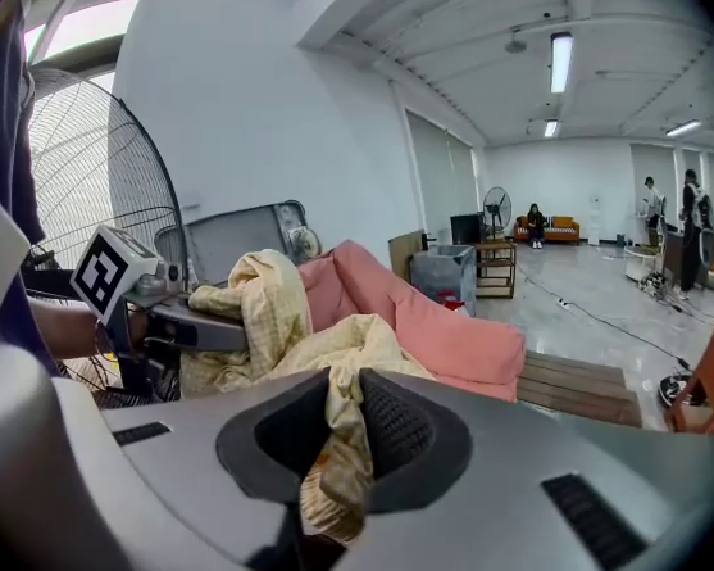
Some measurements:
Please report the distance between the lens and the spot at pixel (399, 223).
1.80 m
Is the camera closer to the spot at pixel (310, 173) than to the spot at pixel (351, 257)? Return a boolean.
false
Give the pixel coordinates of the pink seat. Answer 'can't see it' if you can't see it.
(427, 320)
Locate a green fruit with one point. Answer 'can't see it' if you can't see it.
can't see it
